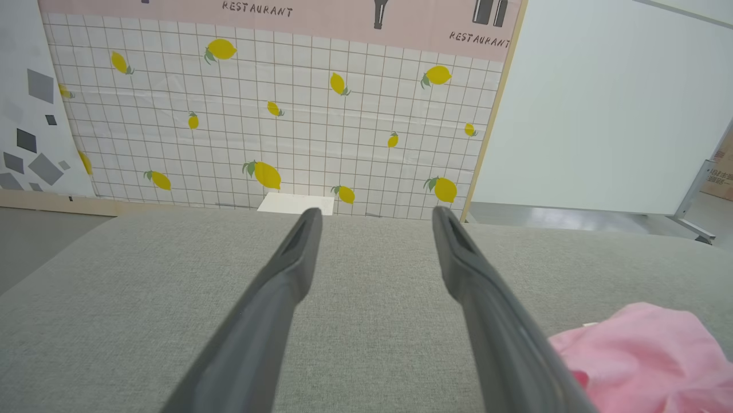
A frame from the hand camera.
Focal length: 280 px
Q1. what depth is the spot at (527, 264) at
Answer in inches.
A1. I'd say 13.7 in.

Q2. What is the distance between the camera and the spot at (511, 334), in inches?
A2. Close to 2.4 in.

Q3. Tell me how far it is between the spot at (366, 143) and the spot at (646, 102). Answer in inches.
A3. I'd say 41.8 in.

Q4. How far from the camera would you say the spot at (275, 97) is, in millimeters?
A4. Its depth is about 788 mm.

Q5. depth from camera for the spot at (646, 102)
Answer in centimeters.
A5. That's 98.6 cm.

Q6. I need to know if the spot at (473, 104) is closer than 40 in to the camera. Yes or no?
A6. Yes.

